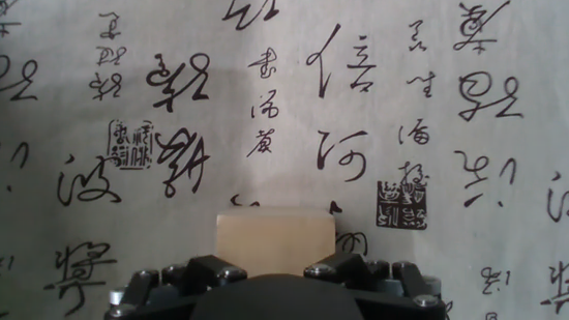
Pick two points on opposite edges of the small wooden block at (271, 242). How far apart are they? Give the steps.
Real size ≈ 5.9 cm
Edge pixels: (216, 242), (334, 242)
Size in pixels = 334 - 216 = 118 px
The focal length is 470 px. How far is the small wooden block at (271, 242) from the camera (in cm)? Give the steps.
Distance from the camera = focal length · real size / size in pixels = 470 · 5.9 / 118 = 23.5 cm
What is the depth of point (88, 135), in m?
0.29
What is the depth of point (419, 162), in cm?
29.3
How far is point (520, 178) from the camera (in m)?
0.29
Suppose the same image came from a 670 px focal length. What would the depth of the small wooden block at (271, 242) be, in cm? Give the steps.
Distance from the camera = focal length · real size / size in pixels = 670 · 5.9 / 118 = 33.5 cm
